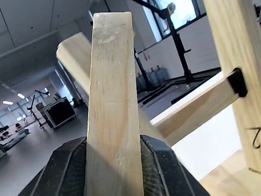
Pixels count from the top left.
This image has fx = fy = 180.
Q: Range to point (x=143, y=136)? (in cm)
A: 9.5 cm, roughly.
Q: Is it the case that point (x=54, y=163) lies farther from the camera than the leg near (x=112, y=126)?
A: Nope.
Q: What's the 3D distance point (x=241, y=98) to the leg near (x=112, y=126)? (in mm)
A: approx 182 mm
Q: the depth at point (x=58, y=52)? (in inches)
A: The camera is 6.0 in from point (x=58, y=52).
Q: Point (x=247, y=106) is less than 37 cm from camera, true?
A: Yep.
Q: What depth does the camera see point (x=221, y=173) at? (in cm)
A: The camera is 24.8 cm from point (x=221, y=173).
